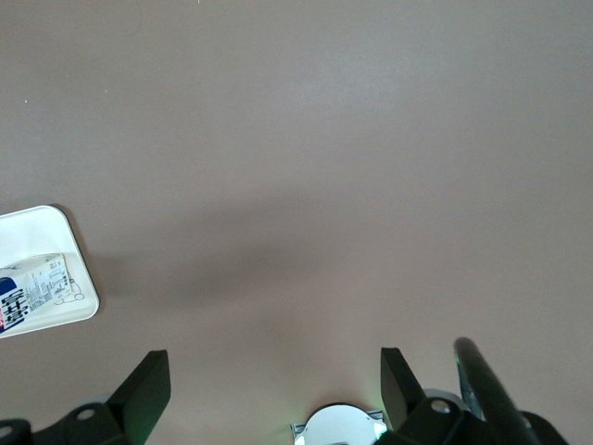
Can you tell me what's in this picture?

A plain greyish-brown surface is seen from above, with a white tray holding a printed carton or packet at the left edge, and black gripper parts and a rounded white object along the bottom.

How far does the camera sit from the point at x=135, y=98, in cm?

The point at x=135, y=98 appears at a camera distance of 58.0 centimetres.

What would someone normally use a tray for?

A tray is normally used for holding or carrying things.

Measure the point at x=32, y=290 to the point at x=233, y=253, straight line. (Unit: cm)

Straight-line distance, the point at x=32, y=290 to the point at x=233, y=253: 31.9 centimetres.

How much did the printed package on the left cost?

I can't tell its price from the photo.

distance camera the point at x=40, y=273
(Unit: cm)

The z-distance from the camera to the point at x=40, y=273 is 58.2 centimetres.

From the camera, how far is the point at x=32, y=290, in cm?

From where the picture was taken, the point at x=32, y=290 is about 56.4 centimetres away.

